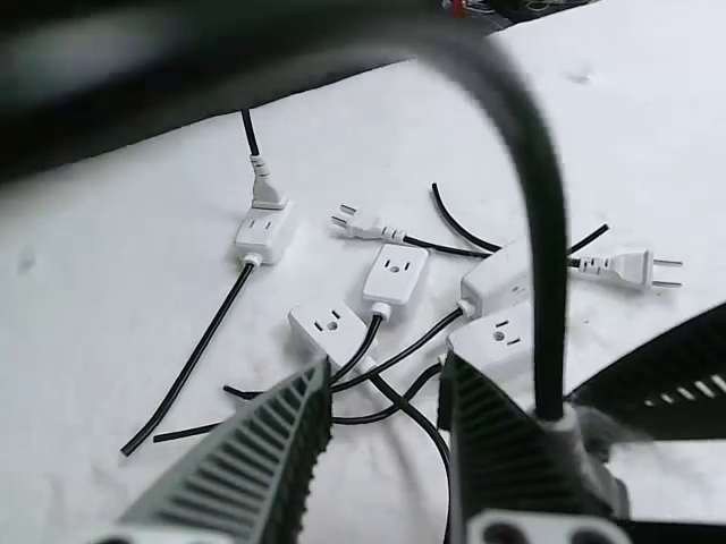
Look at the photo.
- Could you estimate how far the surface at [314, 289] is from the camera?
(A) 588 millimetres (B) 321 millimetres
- B
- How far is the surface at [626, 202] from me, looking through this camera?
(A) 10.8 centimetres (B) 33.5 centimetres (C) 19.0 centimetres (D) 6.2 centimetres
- B
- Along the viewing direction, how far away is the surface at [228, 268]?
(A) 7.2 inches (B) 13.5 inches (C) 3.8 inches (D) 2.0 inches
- B
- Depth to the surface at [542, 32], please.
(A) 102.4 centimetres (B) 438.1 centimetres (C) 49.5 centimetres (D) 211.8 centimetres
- C
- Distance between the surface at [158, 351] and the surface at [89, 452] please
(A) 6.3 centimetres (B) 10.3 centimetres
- A
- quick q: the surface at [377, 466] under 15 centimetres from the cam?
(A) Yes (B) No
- B
